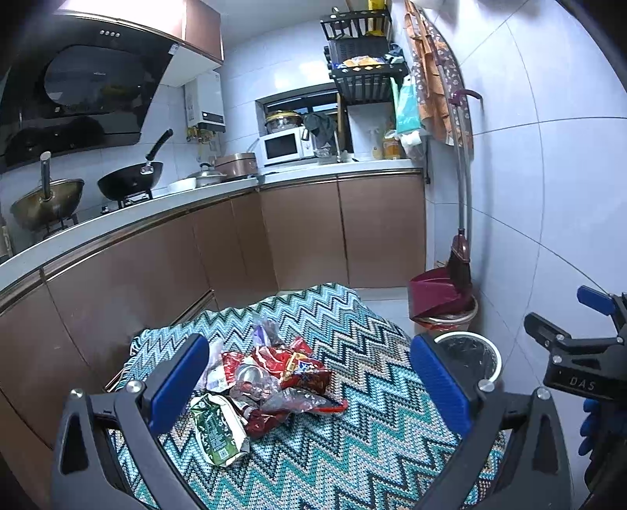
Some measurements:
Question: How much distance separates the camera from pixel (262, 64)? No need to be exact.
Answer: From the lens, pixel (262, 64) is about 1.44 m away.

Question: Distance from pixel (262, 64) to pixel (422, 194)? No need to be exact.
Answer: The vector from pixel (422, 194) to pixel (262, 64) has a length of 1.64 m.

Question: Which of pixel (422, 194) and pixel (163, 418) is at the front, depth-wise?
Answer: Depth-wise, of pixel (422, 194) and pixel (163, 418), the nearer is pixel (163, 418).

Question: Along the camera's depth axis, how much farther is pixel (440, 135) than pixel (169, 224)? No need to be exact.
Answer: Taking pixel (169, 224) as the reference, pixel (440, 135) is farther away by 0.10 m.

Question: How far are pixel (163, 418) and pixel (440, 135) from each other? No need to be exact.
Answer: The actual distance between pixel (163, 418) and pixel (440, 135) is close to 1.10 m.

